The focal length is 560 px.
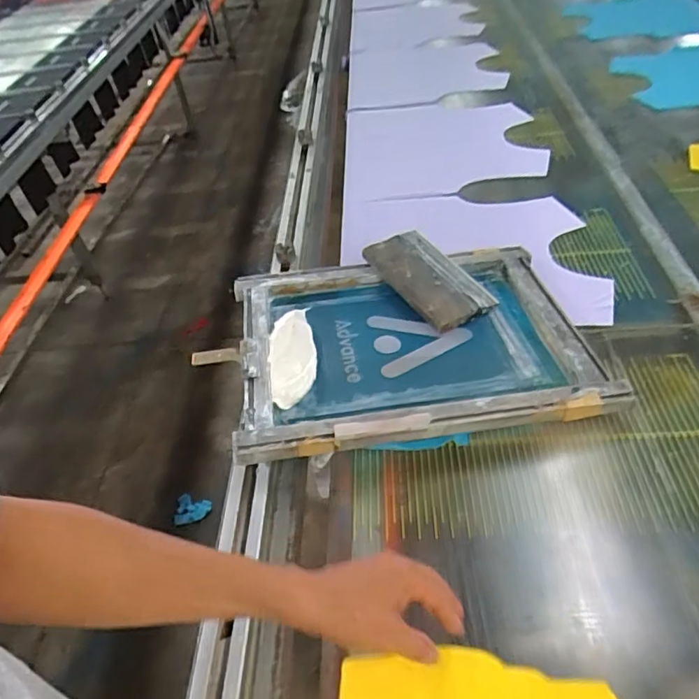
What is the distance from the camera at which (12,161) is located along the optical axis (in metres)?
1.33

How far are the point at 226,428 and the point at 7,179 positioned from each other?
892mm

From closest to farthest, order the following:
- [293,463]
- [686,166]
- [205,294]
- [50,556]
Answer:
1. [50,556]
2. [293,463]
3. [686,166]
4. [205,294]

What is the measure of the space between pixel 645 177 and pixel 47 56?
5.491ft

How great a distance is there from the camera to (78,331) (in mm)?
2000

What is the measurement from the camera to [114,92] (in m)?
1.94

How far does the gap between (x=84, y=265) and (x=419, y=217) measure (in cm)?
132.7

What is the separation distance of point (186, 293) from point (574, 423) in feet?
5.57

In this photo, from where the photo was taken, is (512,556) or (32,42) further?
(32,42)

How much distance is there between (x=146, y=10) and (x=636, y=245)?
5.770 ft

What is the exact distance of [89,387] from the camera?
189.0 centimetres

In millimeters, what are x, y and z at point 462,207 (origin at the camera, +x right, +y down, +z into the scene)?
(235, -296, 1168)

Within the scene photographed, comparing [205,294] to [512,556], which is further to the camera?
[205,294]

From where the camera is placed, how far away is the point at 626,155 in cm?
120.8

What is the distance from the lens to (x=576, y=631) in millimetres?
584

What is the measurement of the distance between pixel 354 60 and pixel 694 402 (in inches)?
72.34

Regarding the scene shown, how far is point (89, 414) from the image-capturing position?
1.86m

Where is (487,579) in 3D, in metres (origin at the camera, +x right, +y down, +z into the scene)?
(0.156, 0.260, 0.635)

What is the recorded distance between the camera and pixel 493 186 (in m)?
1.22

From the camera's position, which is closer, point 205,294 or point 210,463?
point 210,463

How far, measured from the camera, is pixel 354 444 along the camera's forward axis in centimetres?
70.4

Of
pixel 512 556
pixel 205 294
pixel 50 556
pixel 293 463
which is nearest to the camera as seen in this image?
pixel 50 556

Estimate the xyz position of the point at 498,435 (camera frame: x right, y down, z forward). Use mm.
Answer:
(199, 115, 748)
